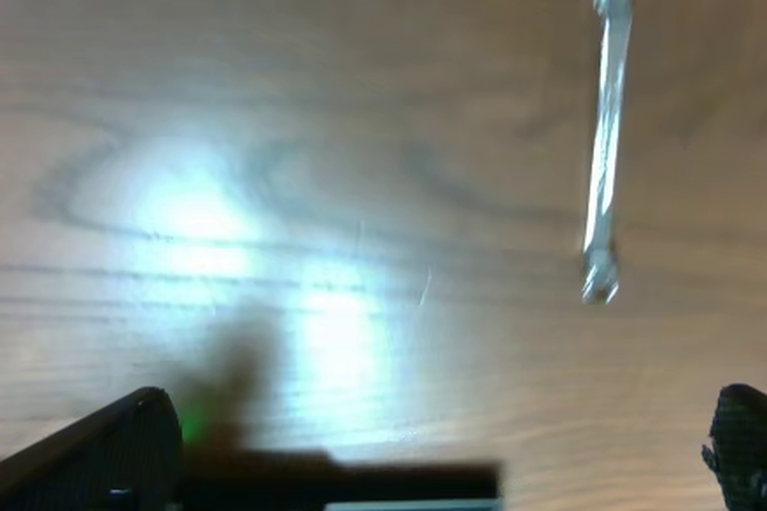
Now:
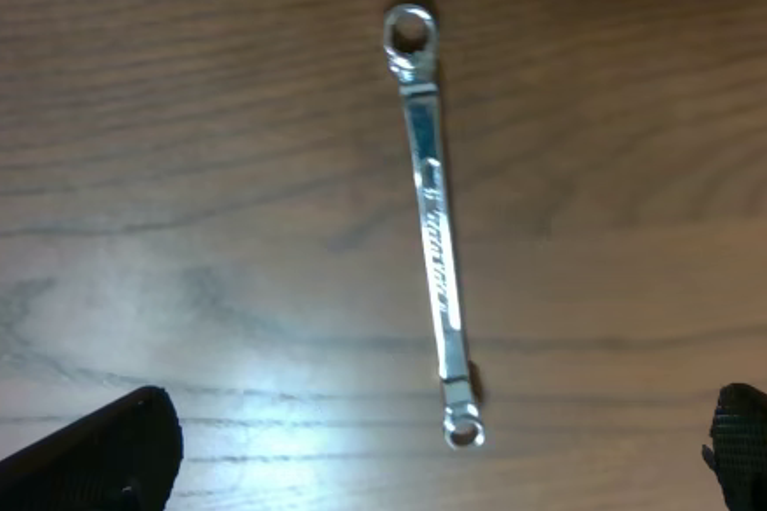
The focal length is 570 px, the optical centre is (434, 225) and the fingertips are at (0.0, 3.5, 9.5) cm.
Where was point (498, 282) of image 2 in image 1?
[645, 174]
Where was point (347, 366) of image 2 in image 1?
[504, 232]
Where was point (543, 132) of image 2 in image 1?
[707, 51]
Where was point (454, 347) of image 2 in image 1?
[603, 221]
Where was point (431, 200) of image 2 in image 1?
[610, 101]
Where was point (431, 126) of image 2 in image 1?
[623, 36]
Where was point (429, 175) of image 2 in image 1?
[613, 79]
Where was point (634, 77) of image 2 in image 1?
out of view
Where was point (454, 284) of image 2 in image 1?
[613, 171]
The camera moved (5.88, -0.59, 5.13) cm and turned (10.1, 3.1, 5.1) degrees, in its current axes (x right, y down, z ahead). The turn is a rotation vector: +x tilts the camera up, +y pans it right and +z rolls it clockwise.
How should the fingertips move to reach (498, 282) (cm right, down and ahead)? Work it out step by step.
Match in image 1: (645, 174)
Lens distortion: small
Corrected for the turn = (645, 174) rotated by (-10.1, -3.1, -5.1) degrees = (609, 258)
Disparity in x = 609 - 498 = 111 px
Pixels from centre = 609 - 434 = 175 px
Depth = (focal length · move right - pixels from centre · move ahead) / disparity = (570 · 5.88 - 175 · 5.13) / 111 = (3351.6 - 897.75) / 111 = 2453.85 / 111 = 22.1 cm
Right of the camera = (x - centre x) · depth / focal length = (498 - 434) · 22.1 / 570 = 2.5 cm
Down from the camera = (y - centre y) · depth / focal length = (282 - 225) · 22.1 / 570 = 2.2 cm
From the fingertips = (right, down, depth) - fingertips = (2.5, 2.2, 22.1) - (0.0, 3.5, 9.5) = (2.5, -1.3, 12.6) cm
Between the fingers? no
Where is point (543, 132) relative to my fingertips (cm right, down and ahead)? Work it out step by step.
Match in image 1: (707, 51)
Lens distortion: small
Corrected for the turn = (707, 51) rotated by (-10.1, -3.1, -5.1) degrees = (649, 138)
Disparity in x = 649 - 543 = 106 px
Pixels from centre = 649 - 434 = 215 px
Depth = (focal length · move right - pixels from centre · move ahead) / disparity = (570 · 5.88 - 215 · 5.13) / 106 = (3351.6 - 1102.95) / 106 = 2248.65 / 106 = 21.2 cm
Right of the camera = (x - centre x) · depth / focal length = (543 - 434) · 21.2 / 570 = 4.1 cm
Down from the camera = (y - centre y) · depth / focal length = (132 - 225) · 21.2 / 570 = -3.5 cm
From the fingertips = (right, down, depth) - fingertips = (4.1, -3.5, 21.2) - (0.0, 3.5, 9.5) = (4.1, -7.0, 11.7) cm
Between the fingers? no
